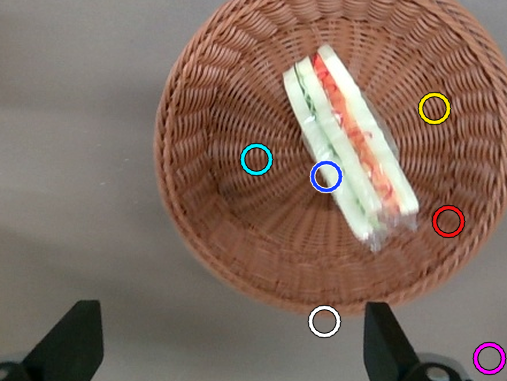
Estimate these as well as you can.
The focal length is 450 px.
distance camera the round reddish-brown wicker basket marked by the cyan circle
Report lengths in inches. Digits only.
15.9
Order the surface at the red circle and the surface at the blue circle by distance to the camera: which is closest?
surface at the blue circle
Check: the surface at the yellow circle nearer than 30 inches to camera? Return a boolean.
True
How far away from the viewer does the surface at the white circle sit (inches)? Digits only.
18.7
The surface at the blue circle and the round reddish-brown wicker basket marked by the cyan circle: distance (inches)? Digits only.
4.1
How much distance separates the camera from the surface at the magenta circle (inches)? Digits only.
18.7
